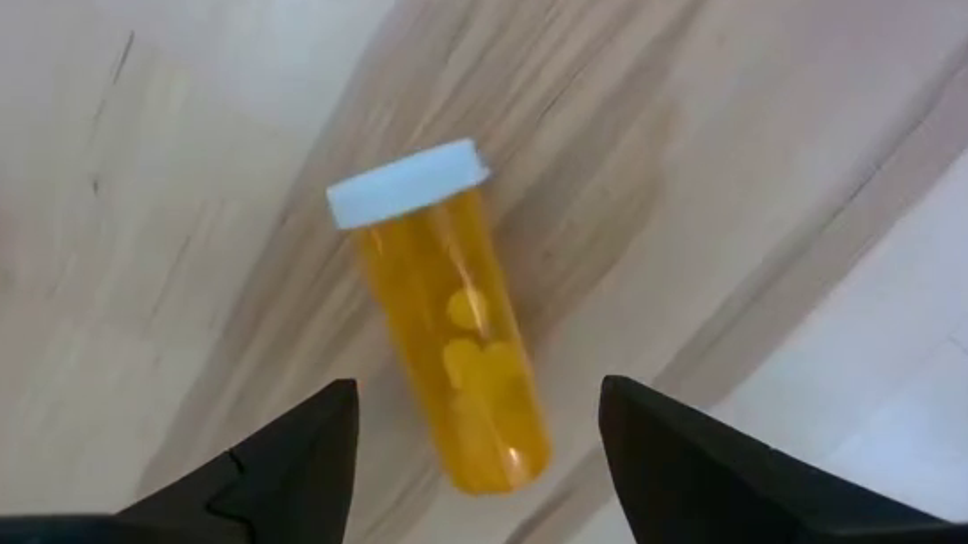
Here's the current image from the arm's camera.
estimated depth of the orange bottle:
4 inches
